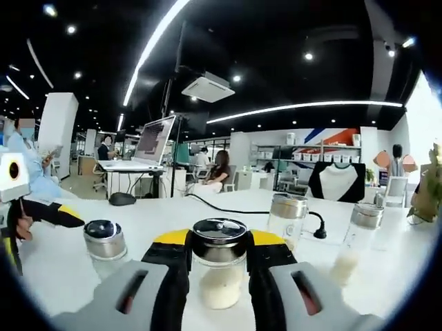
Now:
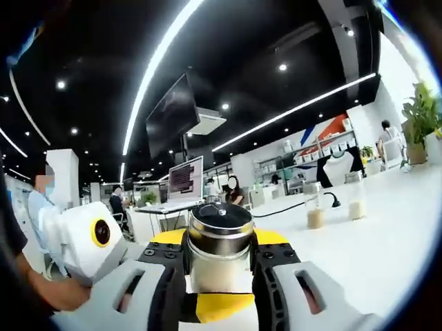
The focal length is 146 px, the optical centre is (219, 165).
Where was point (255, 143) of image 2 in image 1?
[259, 125]
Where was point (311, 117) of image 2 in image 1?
[322, 119]
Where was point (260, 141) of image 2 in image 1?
[264, 124]
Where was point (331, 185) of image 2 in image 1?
[322, 196]
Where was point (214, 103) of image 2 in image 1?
[226, 72]
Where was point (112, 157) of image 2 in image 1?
[111, 106]
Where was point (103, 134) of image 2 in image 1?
[107, 82]
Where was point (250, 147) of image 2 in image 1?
[253, 128]
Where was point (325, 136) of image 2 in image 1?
[331, 142]
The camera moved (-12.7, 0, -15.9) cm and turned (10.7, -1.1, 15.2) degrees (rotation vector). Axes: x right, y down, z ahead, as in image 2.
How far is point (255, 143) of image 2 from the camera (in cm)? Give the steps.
Match in image 1: (259, 125)
Lens distortion: small
Corrected for the turn = (259, 125) rotated by (-10.7, 1.1, -15.2) degrees = (252, 144)
Shift in x = 252 - 255 = -3 px, too small to triangulate
Depth ≈ 604.9 cm
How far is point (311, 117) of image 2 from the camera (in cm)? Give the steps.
Match in image 1: (322, 119)
Lens distortion: too large to triangulate
Depth ≈ 438.2 cm
